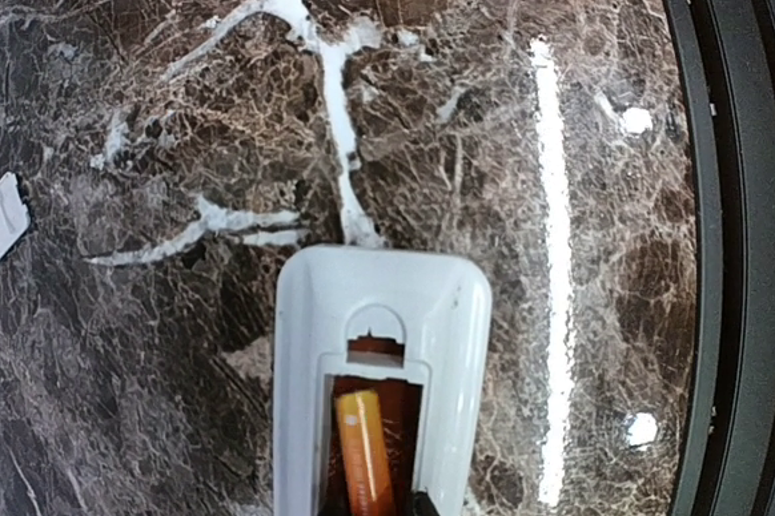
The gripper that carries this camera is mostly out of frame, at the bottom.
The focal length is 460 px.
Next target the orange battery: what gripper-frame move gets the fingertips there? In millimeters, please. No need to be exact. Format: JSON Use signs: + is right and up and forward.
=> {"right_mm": -4, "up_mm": 26, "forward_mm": 5}
